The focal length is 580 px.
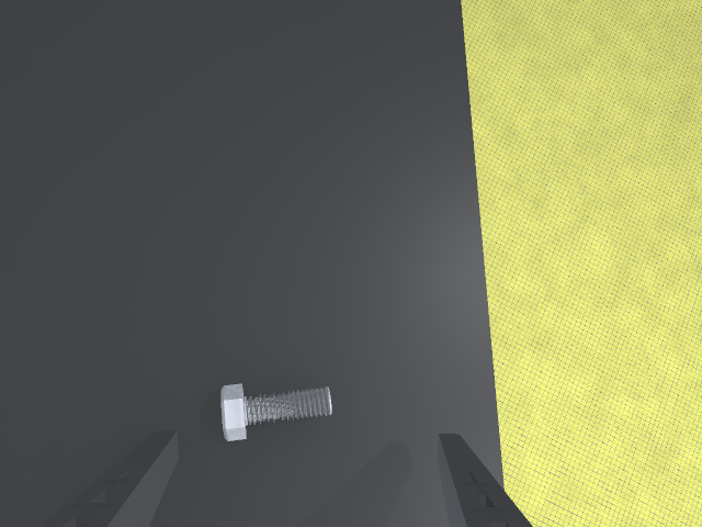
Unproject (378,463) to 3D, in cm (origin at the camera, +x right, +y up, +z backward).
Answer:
(0.6, -4.2, -12.3)

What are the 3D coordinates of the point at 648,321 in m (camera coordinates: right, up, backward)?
(0.569, -0.110, -1.109)

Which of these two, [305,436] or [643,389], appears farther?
[643,389]

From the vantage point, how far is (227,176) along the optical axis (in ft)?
0.423

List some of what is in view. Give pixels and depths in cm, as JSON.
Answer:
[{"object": "bolt", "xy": [268, 407], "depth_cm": 11.5}]

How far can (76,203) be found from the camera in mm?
123

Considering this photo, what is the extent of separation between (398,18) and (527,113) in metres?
1.087

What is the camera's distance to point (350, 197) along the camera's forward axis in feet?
0.435

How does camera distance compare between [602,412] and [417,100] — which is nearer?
[417,100]

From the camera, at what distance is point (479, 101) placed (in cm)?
113.8

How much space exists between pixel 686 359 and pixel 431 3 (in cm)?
117.0

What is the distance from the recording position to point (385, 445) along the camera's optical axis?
124 mm

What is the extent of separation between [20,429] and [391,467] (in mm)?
74

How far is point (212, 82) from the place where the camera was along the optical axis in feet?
0.434

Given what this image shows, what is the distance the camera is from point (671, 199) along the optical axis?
1166 millimetres

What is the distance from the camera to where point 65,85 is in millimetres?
127

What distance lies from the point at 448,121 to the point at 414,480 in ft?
0.271

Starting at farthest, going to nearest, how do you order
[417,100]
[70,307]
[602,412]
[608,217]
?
[608,217], [602,412], [417,100], [70,307]
